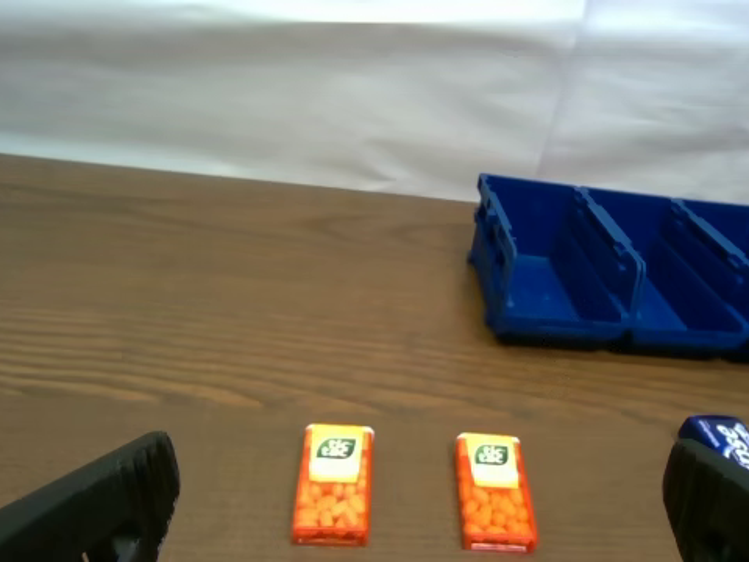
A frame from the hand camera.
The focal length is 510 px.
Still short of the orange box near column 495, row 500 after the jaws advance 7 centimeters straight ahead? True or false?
True.
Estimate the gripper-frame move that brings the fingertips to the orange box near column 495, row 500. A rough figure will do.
Right 0.04 meters, down 0.15 meters, forward 0.12 meters.
